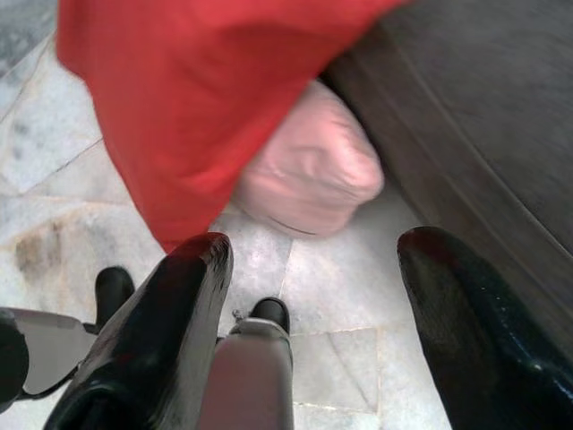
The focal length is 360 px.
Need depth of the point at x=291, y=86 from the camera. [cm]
Approximately 27.2 centimetres.
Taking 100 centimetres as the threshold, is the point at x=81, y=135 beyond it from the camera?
no
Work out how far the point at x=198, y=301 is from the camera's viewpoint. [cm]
Maybe 6.9 centimetres.
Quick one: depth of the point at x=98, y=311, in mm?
538 millimetres, roughly.
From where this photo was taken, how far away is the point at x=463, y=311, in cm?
I'd say 6.8 centimetres.
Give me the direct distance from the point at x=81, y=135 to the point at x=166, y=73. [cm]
I get 53.3 centimetres.
